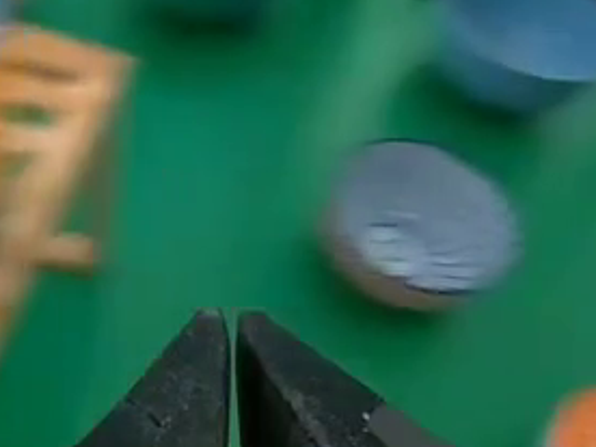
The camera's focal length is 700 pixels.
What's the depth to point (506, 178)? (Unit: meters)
0.580 meters or so.

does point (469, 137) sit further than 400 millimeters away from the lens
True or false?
true

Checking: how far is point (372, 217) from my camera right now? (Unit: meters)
Close to 0.498 meters.

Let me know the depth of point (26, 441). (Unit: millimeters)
Around 362 millimeters.

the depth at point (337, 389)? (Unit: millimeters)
The depth is 79 millimeters.

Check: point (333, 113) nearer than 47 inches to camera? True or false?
true

